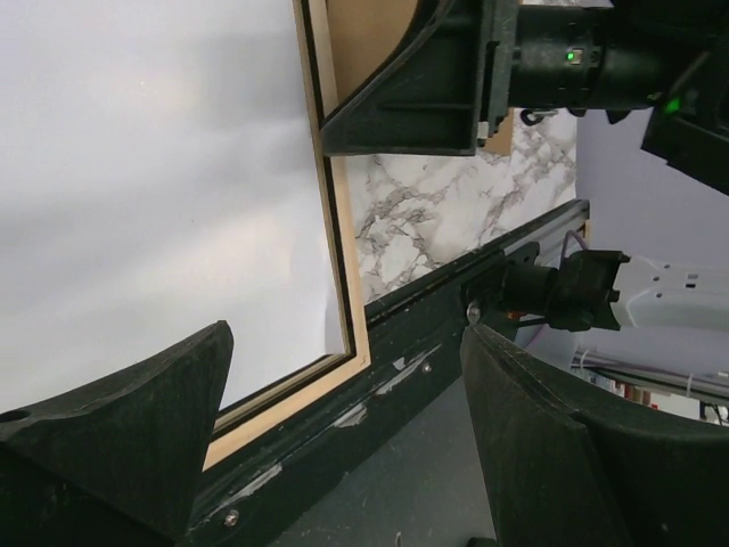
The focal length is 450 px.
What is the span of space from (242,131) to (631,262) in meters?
0.409

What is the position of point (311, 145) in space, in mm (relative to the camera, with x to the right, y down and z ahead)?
(-42, -100, 334)

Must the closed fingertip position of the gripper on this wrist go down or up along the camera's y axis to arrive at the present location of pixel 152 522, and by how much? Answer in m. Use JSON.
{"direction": "down", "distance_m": 0.032}

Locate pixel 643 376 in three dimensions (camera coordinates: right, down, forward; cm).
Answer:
(48.2, 17.0, 77.2)

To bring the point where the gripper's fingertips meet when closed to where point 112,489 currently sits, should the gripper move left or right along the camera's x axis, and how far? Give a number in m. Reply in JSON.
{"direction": "left", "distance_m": 0.039}

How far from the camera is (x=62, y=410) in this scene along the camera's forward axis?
0.077 meters

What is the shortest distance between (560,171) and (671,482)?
71.4 cm

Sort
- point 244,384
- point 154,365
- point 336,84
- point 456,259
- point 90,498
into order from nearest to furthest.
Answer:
point 90,498 < point 154,365 < point 244,384 < point 336,84 < point 456,259

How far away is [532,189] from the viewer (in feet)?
2.041

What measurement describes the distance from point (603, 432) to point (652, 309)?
1.482 feet

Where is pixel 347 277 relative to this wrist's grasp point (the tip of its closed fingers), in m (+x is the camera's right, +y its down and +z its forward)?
(-0.009, -0.020, 0.205)

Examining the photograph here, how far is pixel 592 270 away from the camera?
48.7cm

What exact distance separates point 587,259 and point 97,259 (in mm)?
471

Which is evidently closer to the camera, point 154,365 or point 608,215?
point 154,365

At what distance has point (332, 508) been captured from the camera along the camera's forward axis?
0.403m

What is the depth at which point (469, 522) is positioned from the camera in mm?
613

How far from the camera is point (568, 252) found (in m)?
0.746

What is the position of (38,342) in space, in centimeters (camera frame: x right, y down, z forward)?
(-16.8, 3.2, 22.5)

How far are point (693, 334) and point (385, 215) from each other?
2.065 feet

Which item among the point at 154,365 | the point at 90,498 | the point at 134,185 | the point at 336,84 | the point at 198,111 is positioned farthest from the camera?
the point at 336,84

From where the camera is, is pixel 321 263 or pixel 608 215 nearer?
pixel 321 263

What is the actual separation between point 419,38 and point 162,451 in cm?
20.6

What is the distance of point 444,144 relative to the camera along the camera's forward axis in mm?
239

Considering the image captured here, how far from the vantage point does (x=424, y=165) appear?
0.437 meters

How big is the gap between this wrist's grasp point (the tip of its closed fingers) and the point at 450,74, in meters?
0.152

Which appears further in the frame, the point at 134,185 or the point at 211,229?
the point at 211,229

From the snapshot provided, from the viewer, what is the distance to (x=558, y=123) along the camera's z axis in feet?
2.167
